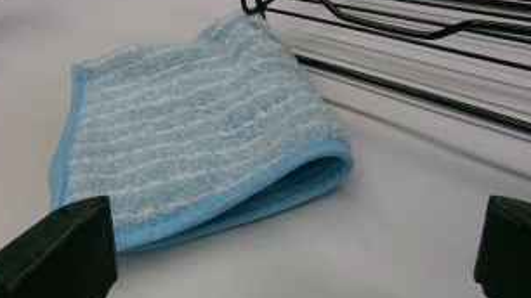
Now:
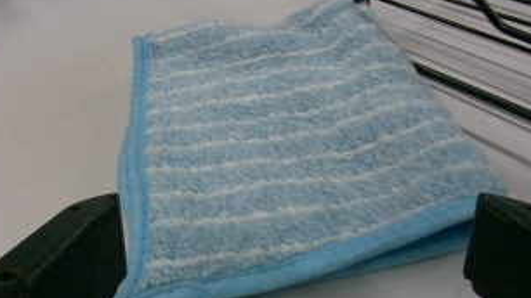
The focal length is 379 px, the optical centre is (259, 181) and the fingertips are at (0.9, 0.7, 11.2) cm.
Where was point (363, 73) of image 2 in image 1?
[249, 68]
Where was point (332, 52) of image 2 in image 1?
[230, 57]
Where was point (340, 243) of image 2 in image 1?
[215, 196]
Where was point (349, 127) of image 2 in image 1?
[234, 110]
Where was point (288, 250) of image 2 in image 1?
[174, 206]
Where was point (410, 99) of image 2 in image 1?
[282, 82]
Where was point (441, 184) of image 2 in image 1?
[291, 140]
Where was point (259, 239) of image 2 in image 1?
[152, 201]
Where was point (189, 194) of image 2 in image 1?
[102, 176]
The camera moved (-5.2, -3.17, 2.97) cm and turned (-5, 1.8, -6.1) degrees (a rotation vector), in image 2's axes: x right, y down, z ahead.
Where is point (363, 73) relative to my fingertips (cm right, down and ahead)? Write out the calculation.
Match in image 1: (249, 68)
Lens distortion: small
Without the rotation = (249, 68) rotated by (5, -1.8, 6.1) degrees = (251, 30)
Shift in x = 251 - 363 = -112 px
Pixels from centre = 251 - 259 = -8 px
Depth = (focal length × move right - pixels from centre × move ahead) / shift = (379 × (-5.2) - (-8) × 2.97) / (-112) = (-1970.8 - (-23.76)) / (-112) = -1947.04 / (-112) = 17.4 cm
Right of the camera = (x - centre x) × depth / focal length = (363 - 259) × 17.4 / 379 = 4.8 cm
Down from the camera = (y - centre y) × depth / focal length = (73 - 181) × 17.4 / 379 = -5.0 cm
From the fingertips = (right, down, depth) - fingertips = (4.8, -5.0, 17.4) - (0.9, 0.7, 11.2) = (3.9, -5.7, 6.2) cm
Between the fingers? no
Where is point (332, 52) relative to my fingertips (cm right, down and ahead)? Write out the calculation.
Match in image 1: (230, 57)
Lens distortion: small
Without the rotation = (230, 57) rotated by (5, -1.8, 6.1) degrees = (232, 16)
Shift in x = 232 - 332 = -100 px
Pixels from centre = 232 - 259 = -27 px
Depth = (focal length × move right - pixels from centre × move ahead) / shift = (379 × (-5.2) - (-27) × 2.97) / (-100) = (-1970.8 - (-80.19)) / (-100) = -1890.61 / (-100) = 18.9 cm
Right of the camera = (x - centre x) × depth / focal length = (332 - 259) × 18.9 / 379 = 3.6 cm
Down from the camera = (y - centre y) × depth / focal length = (52 - 181) × 18.9 / 379 = -6.4 cm
From the fingertips = (right, down, depth) - fingertips = (3.6, -6.4, 18.9) - (0.9, 0.7, 11.2) = (2.7, -7.1, 7.7) cm
Between the fingers? no
